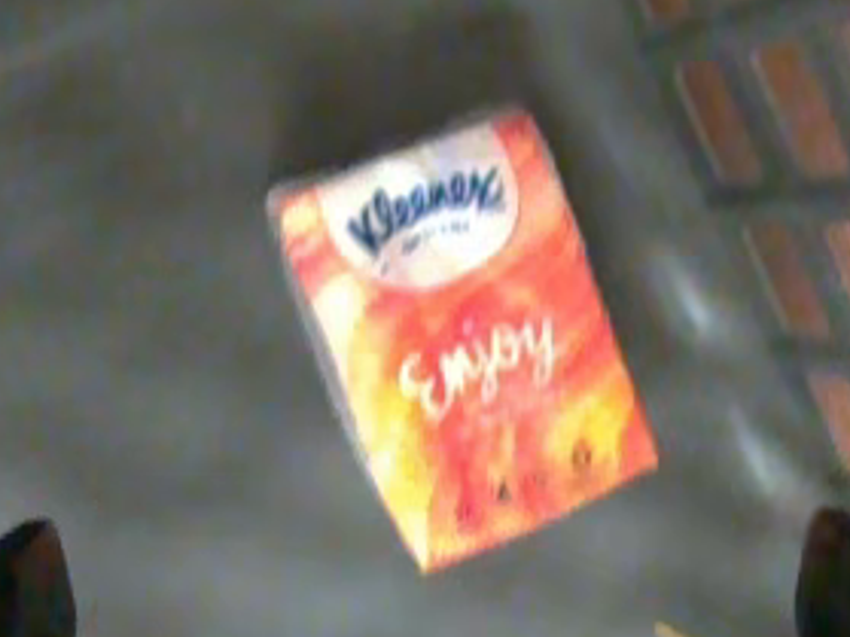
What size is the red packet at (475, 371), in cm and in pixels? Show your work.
True span ≈ 7.4 cm
Opposite edges: (398, 154), (532, 530)
Span in pixels = √((532 - 398)² + (530 - 154)²) = 399 px
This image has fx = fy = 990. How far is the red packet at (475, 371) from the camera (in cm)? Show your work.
Depth = focal length × true span / span in pixels = 990 × 7.4 / 399 = 18.4 cm
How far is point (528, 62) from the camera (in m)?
0.206
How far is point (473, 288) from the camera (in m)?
0.178
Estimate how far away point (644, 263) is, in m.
0.216
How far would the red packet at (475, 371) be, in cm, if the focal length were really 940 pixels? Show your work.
Depth = focal length × true span / span in pixels = 940 × 7.4 / 399 = 17.4 cm
